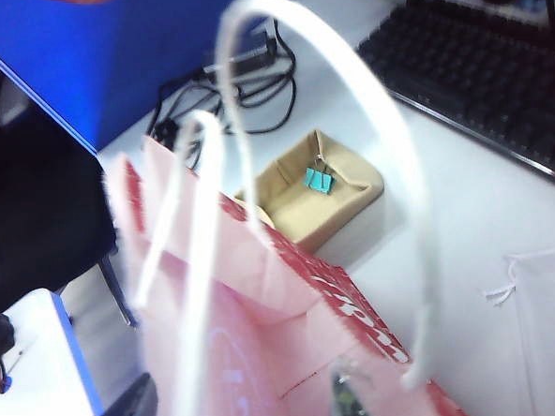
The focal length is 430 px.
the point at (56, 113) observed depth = 24.7 inches
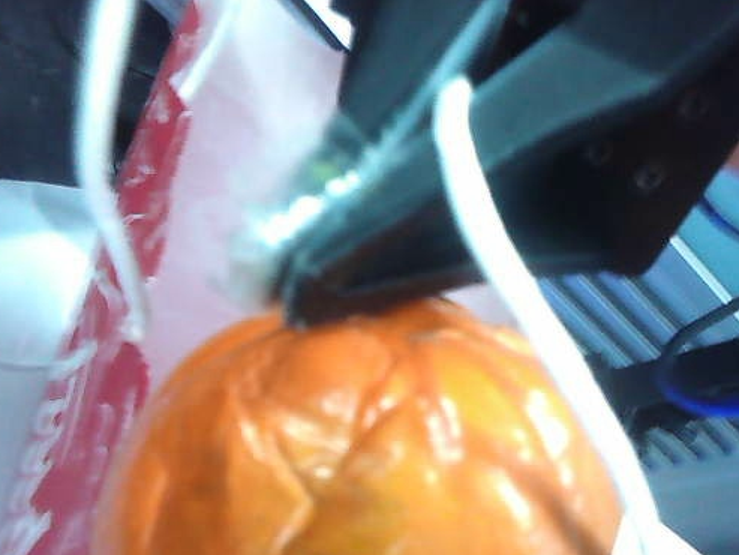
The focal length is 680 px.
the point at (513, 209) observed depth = 4.8 inches
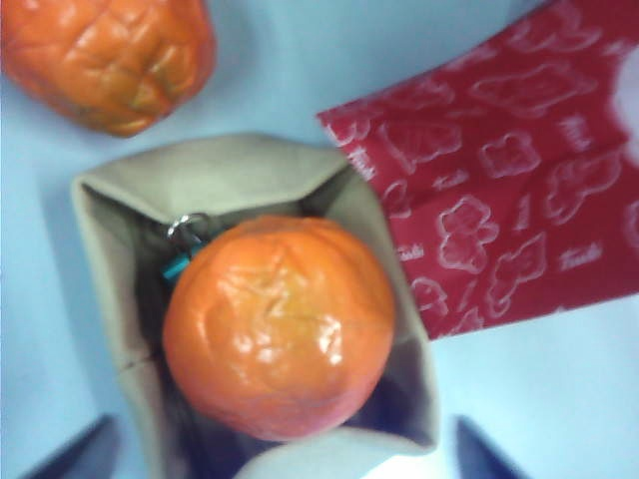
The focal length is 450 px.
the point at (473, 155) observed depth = 7.4 inches
